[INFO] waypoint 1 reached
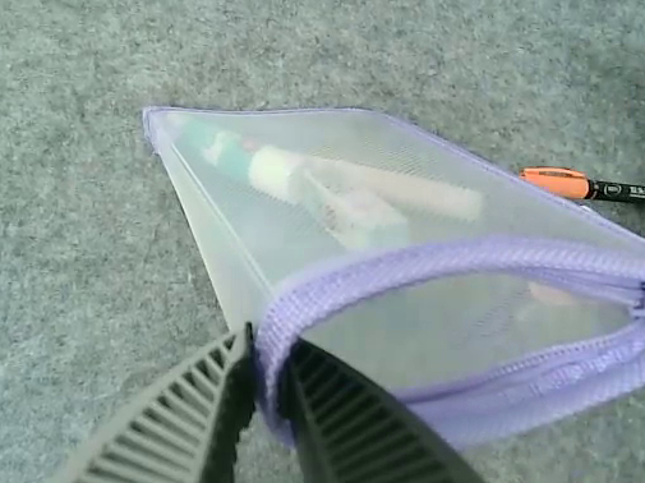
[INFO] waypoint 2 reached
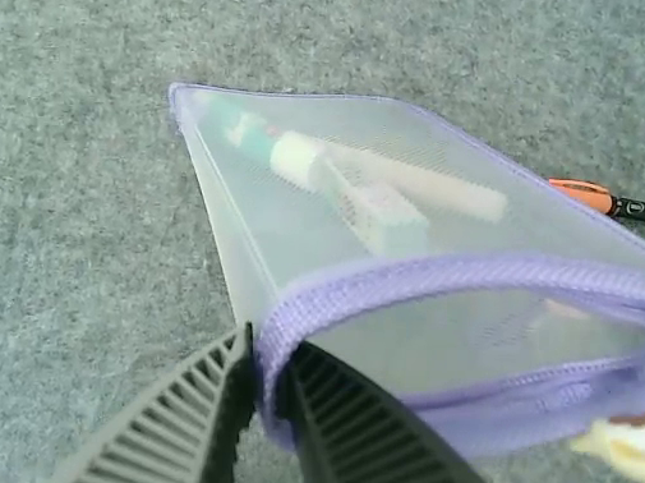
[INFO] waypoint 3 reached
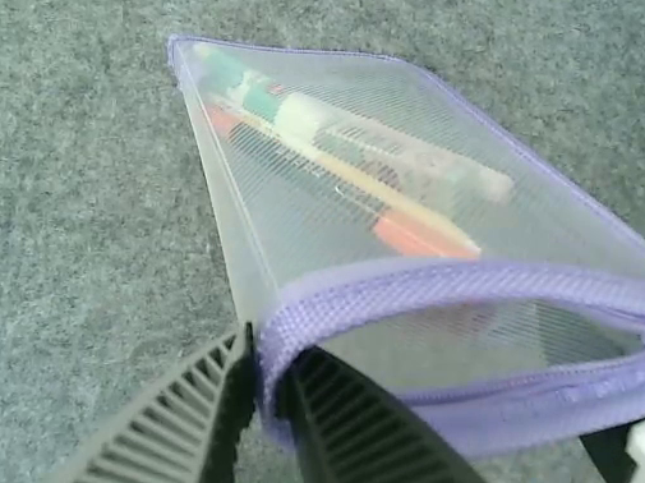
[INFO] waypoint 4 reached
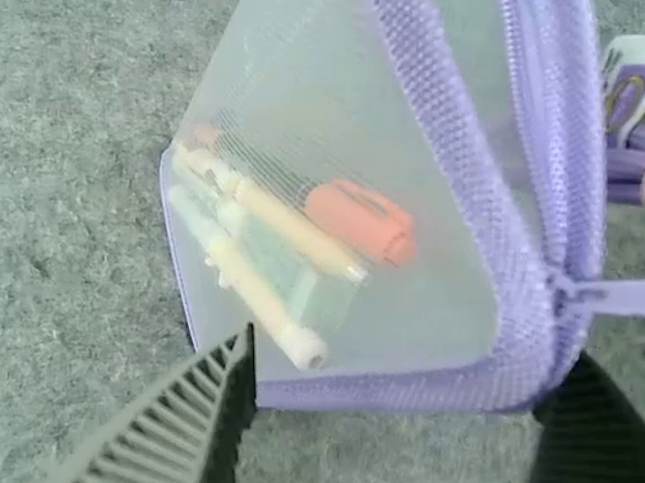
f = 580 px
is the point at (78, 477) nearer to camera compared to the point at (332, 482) Yes.
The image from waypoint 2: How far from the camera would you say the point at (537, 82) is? 0.343 metres.
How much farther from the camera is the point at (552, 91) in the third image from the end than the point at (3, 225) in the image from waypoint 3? 0.091 metres.
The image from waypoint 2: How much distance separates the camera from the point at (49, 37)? 0.281 metres.
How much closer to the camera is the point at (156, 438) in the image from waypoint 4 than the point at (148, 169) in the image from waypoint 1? 0.195 metres.
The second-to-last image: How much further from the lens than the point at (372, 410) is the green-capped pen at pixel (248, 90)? 0.154 metres.
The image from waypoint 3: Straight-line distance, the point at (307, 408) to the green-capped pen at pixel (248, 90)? 0.183 metres.
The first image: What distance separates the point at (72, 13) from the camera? 0.299 metres.
